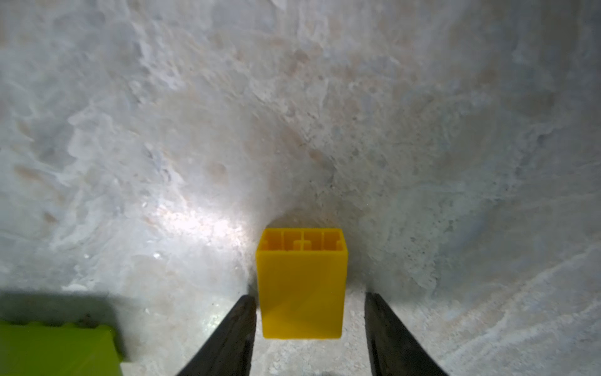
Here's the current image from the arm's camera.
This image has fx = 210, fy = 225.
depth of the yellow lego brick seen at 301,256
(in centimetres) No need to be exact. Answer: 7 cm from the camera.
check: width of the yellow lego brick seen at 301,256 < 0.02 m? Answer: no
